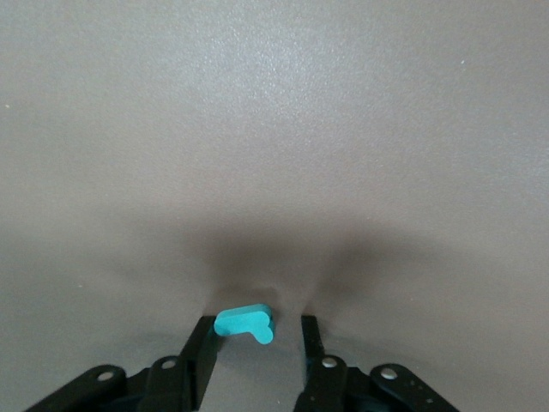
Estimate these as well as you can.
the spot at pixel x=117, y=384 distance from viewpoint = 106 millimetres
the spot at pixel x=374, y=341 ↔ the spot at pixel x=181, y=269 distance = 96 millimetres
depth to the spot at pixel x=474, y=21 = 133 millimetres
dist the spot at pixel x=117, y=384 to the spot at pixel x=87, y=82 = 118 millimetres
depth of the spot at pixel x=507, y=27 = 134 millimetres
